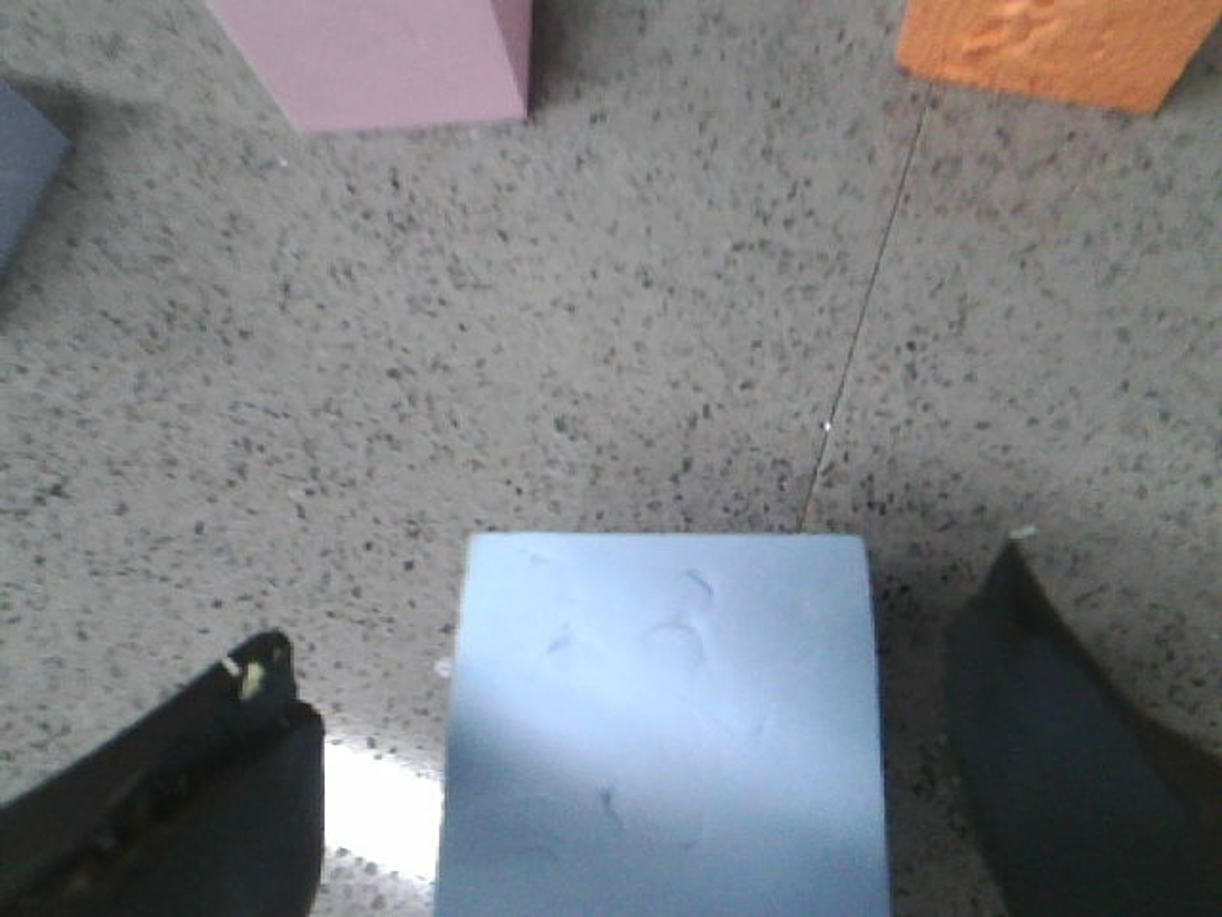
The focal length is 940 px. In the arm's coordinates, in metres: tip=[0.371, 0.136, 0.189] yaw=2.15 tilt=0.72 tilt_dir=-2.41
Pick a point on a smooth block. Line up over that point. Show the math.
Smooth block: at (663, 698)
Spot straight below the gripper: (644, 704)
Error right in the image: about 0.003 m
Error up in the image: about 0.001 m
Image right, in the arm's axes = (cos(yaw), sin(yaw)) = (cos(2.15), sin(2.15)) = (-0.547, 0.837)
Image up, in the arm's axes = (-sin(yaw), cos(yaw)) = (-0.837, -0.547)
Move = error right * image right + error up * image up = 0.003 * (-0.547, 0.837) + 0.001 * (-0.837, -0.547) = (-0.002, 0.002) m
Goal = tip + move = (0.371, 0.136) + (-0.002, 0.002) = (0.369, 0.138) m
Distance to move = sqrt((-0.002)^2 + 0.002^2) = 0.003 m
Lined up before moving (within 0.02 m)? 0.003 < 0.02, so yes
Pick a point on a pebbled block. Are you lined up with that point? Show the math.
Pebbled block: at (1089, 52)
Spot straight below the gripper: (644, 704)
Error right in the image: about 0.095 m
Error up in the image: about 0.135 m
Image right, in the arm's axes = (cos(yaw), sin(yaw)) = (cos(2.15), sin(2.15)) = (-0.547, 0.837)
Image up, in the arm's axes = (-sin(yaw), cos(yaw)) = (-0.837, -0.547)
Move = error right * image right + error up * image up = 0.095 * (-0.547, 0.837) + 0.135 * (-0.837, -0.547) = (-0.165, 0.006) m
Goal = tip + move = (0.371, 0.136) + (-0.165, 0.006) = (0.206, 0.142) m
Distance to move = sqrt((-0.165)^2 + 0.006^2) = 0.165 m
Lined up (within 0.02 m)? 0.165 >= 0.02, so no
